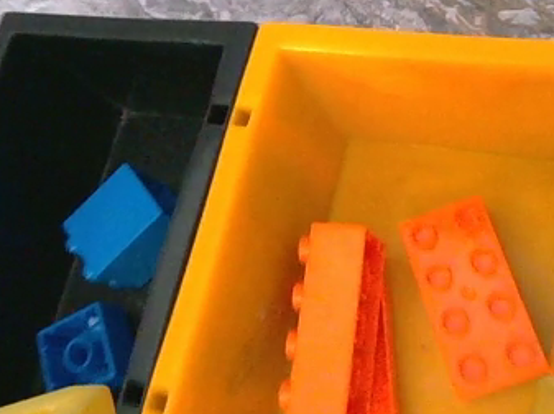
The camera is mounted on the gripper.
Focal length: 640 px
To make the small blue lego @ [119, 230] bump the orange two-by-four brick @ [480, 317] by a sideways shove, should the shove go leftward or rightward, as the camera sees it?
Rightward.
If this photo were printed on clear film and viewed from the back, would the small blue lego @ [119, 230] be on the left or right of the orange two-by-four brick @ [480, 317]?
Right.
